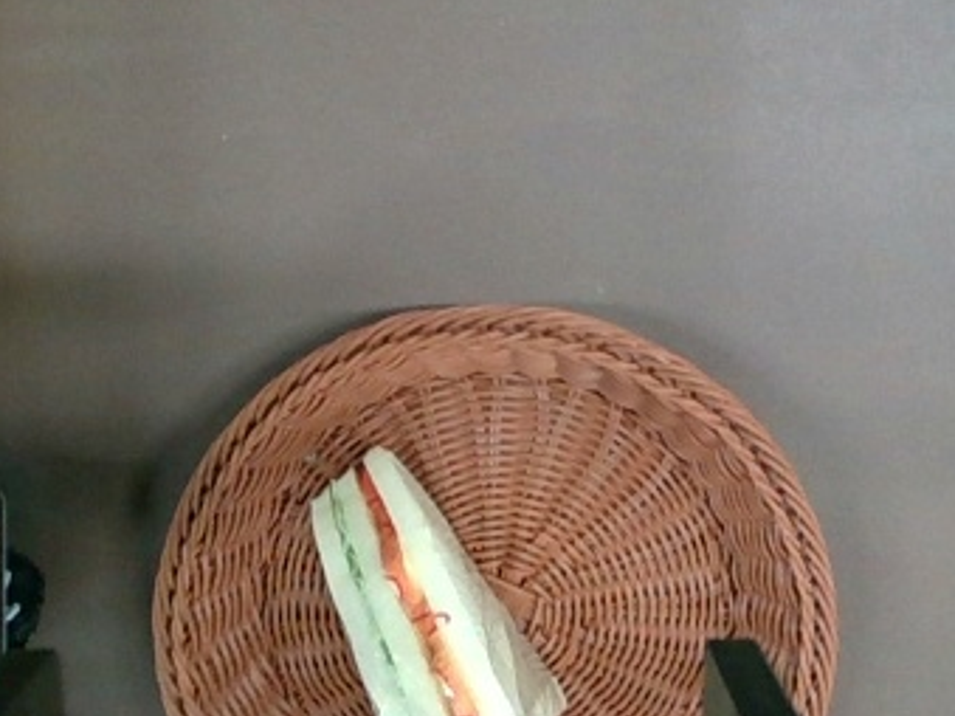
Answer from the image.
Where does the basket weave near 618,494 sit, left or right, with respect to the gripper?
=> right
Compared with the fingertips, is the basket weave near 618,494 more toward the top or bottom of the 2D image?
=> top
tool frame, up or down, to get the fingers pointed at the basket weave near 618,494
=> down
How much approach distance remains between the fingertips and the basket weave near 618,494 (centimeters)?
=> 32.6
